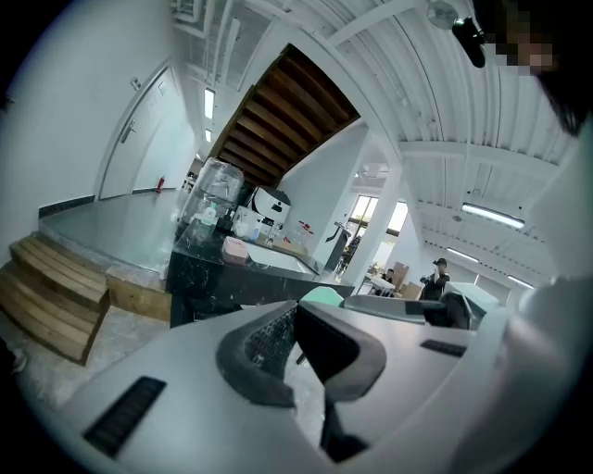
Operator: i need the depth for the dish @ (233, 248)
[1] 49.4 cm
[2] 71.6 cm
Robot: [1]
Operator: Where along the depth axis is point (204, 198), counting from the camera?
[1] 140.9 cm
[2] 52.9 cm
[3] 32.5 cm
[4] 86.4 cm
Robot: [1]
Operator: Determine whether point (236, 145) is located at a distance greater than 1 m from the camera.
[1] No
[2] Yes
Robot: [2]
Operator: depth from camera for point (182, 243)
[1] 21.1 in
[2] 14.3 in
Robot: [2]
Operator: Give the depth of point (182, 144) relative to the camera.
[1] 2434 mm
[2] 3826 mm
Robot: [1]
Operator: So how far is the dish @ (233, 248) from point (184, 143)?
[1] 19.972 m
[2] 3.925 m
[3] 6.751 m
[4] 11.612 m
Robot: [2]
